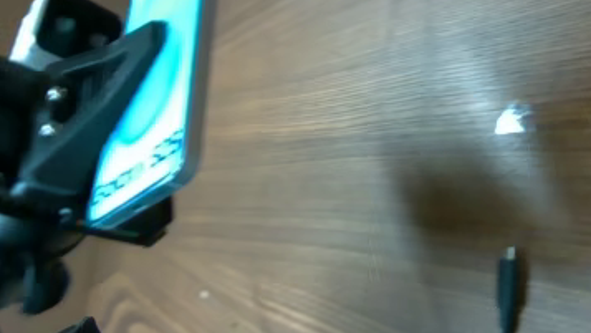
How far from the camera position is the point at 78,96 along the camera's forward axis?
247mm

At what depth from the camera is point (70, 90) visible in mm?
248

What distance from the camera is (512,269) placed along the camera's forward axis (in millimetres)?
254

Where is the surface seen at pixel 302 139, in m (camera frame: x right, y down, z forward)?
(0.007, -0.022, 0.437)

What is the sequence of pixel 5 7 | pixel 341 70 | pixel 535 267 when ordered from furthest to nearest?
pixel 5 7, pixel 341 70, pixel 535 267

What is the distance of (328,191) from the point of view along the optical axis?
39.5 cm

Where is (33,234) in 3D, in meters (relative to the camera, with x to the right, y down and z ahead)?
(-0.115, 0.030, 0.255)

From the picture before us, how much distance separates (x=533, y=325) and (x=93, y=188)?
20.6 centimetres

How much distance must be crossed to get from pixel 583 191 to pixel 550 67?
0.067 m

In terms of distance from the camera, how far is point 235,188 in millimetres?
515

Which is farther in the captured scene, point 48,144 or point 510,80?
point 510,80

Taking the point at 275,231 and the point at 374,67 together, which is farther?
the point at 275,231

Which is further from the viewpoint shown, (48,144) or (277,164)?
(277,164)

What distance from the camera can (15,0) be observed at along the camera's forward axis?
812mm

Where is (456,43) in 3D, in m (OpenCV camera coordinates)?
(0.098, -0.074, 0.314)

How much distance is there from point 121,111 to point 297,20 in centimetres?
28.0

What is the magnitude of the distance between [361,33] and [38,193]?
24.8 cm

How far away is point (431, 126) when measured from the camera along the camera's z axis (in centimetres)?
32.0

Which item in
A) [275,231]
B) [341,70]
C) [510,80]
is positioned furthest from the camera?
[275,231]

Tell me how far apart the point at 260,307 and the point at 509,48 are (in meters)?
0.281

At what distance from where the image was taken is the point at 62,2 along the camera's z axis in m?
0.293

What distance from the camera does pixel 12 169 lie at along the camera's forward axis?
245mm

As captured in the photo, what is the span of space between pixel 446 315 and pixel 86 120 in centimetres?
20.3
